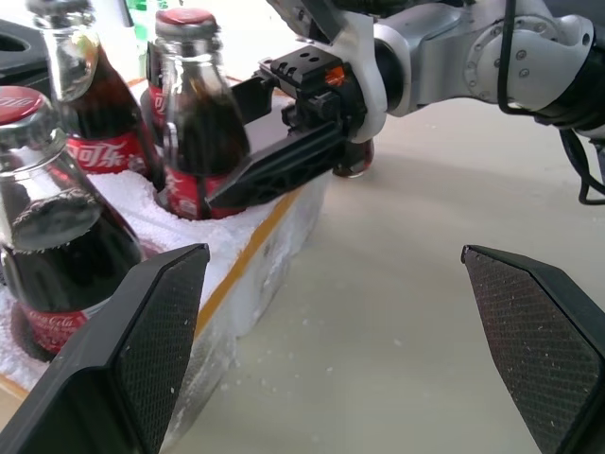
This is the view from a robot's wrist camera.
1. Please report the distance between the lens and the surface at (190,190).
about 7.9 inches
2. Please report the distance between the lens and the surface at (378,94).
about 8.0 inches
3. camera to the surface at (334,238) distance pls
about 12.9 inches
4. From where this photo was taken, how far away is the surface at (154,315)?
about 2.7 inches
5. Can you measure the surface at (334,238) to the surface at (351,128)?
about 5.3 inches
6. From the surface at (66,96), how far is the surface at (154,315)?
about 7.6 inches
